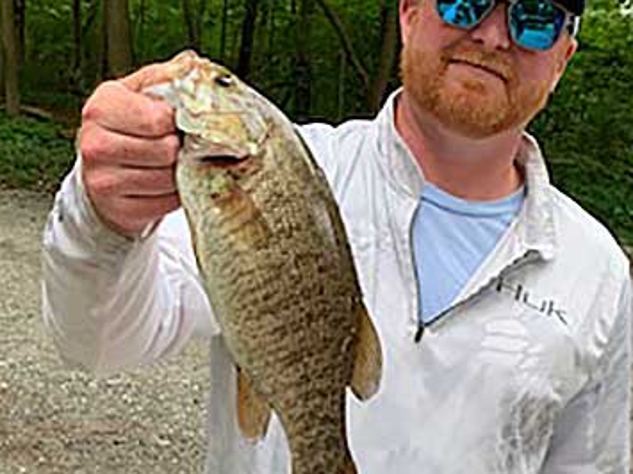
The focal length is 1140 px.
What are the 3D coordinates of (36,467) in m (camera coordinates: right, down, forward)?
(-1.35, 1.11, 5.44)

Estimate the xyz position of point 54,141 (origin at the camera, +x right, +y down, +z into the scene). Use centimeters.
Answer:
(-366, -133, 1604)

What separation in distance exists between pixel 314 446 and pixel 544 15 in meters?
0.79

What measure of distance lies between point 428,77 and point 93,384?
5414mm

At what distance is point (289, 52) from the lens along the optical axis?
19.8 meters

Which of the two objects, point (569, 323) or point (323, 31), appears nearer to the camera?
point (569, 323)

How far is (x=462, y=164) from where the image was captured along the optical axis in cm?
178

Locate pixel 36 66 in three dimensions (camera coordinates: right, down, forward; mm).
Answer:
(-5541, -3363, 22802)

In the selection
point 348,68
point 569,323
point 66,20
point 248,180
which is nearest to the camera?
point 248,180

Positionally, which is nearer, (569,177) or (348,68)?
(569,177)

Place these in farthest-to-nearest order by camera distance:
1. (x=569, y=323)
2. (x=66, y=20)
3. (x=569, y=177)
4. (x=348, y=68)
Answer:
(x=66, y=20) > (x=348, y=68) > (x=569, y=177) > (x=569, y=323)

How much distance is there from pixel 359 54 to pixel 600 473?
16.1 meters

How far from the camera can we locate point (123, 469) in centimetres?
555

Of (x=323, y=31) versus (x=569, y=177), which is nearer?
(x=569, y=177)

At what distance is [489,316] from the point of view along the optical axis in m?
1.69

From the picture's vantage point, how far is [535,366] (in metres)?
1.70

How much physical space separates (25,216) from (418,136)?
11.1 m

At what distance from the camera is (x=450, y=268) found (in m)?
1.73

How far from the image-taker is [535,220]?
5.90ft

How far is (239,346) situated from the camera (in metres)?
1.34

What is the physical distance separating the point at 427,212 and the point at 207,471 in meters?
0.53

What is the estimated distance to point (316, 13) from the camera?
1860 centimetres

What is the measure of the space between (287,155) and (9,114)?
16.3 meters
